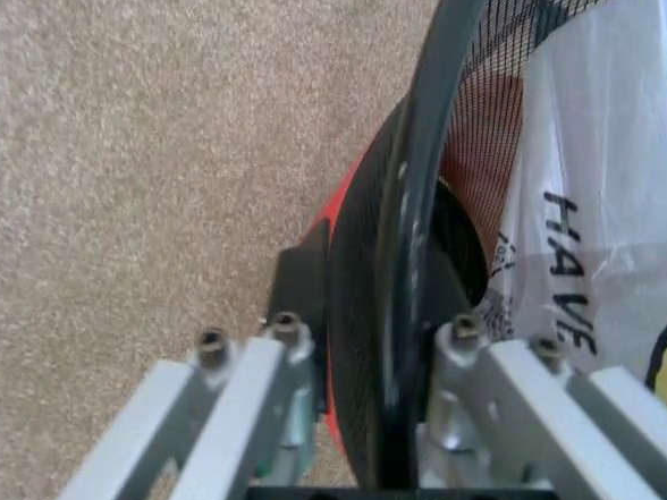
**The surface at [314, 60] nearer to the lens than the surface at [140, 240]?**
no

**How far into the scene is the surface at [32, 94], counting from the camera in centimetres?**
26.5 centimetres

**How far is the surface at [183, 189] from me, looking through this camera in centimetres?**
29.5 centimetres

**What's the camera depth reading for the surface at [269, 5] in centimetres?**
32.2 centimetres

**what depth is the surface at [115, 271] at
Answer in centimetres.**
27.9 centimetres

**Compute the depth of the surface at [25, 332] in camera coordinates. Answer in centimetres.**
26.4 centimetres

